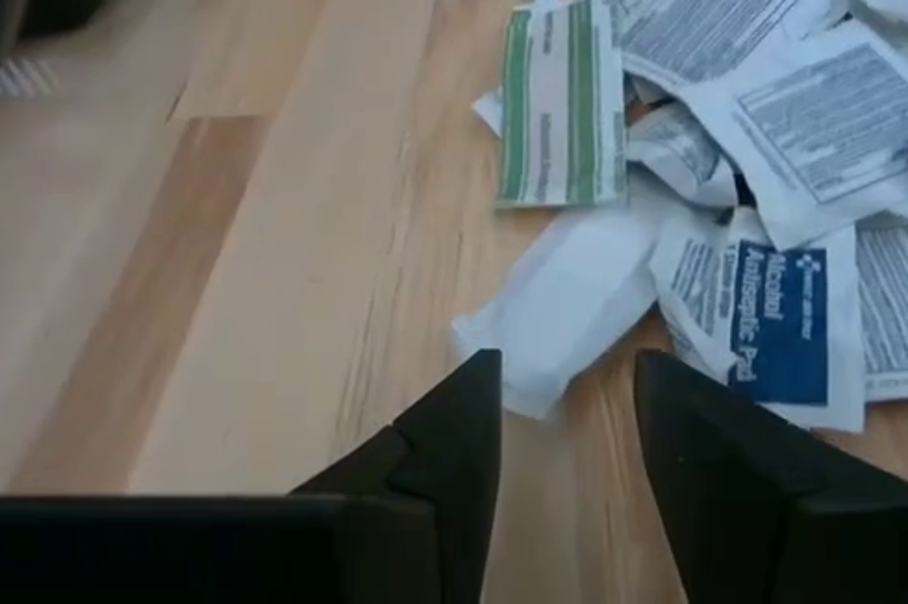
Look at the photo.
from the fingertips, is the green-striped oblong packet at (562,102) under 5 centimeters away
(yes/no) No.
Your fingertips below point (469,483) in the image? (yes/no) No.
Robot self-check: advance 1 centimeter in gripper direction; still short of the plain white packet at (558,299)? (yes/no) Yes.
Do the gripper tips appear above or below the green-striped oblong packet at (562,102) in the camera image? Below.
